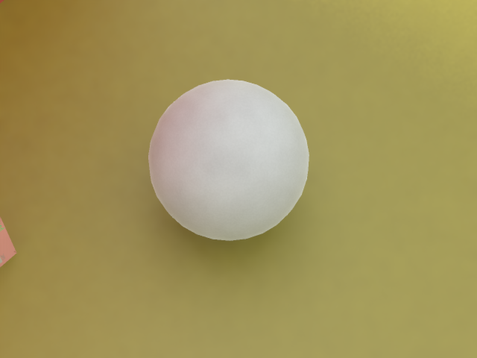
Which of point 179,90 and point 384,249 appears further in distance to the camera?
point 179,90

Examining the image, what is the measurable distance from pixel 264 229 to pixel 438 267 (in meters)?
0.083

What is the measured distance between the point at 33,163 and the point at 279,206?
0.125 m

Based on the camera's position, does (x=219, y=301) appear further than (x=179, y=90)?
No

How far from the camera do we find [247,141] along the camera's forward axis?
41.9 cm

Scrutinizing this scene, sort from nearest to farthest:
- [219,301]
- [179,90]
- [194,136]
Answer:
[194,136] → [219,301] → [179,90]

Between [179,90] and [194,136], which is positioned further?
[179,90]

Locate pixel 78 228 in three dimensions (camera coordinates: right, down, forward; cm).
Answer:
(-7.1, 2.2, 47.4)

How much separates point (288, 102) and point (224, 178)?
98 mm

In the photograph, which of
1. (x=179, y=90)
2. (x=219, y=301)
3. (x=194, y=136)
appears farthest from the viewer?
(x=179, y=90)

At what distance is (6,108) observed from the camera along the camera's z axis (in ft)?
1.647

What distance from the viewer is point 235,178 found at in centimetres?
41.9

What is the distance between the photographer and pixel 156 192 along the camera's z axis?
44.4cm

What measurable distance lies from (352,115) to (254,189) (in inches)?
3.90

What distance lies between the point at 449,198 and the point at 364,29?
98mm

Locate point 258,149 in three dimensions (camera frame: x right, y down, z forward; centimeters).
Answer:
(0.8, -1.2, 42.0)

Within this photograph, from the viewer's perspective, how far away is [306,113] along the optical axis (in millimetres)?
502

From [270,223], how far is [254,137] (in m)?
0.040

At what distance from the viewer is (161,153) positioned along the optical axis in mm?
431

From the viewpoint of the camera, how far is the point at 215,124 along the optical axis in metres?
0.421

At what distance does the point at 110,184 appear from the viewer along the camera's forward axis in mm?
484

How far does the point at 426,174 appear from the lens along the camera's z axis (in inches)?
19.20

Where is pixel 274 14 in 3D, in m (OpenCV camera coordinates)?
(0.018, -0.082, 0.528)
